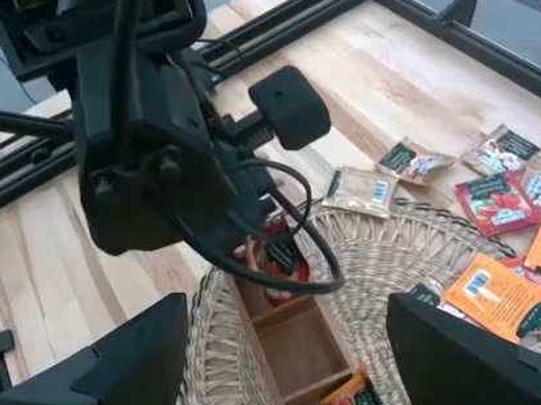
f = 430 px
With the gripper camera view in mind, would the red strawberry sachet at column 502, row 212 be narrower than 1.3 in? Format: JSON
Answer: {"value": false}
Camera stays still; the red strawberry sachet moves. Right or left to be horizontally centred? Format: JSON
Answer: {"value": "left"}
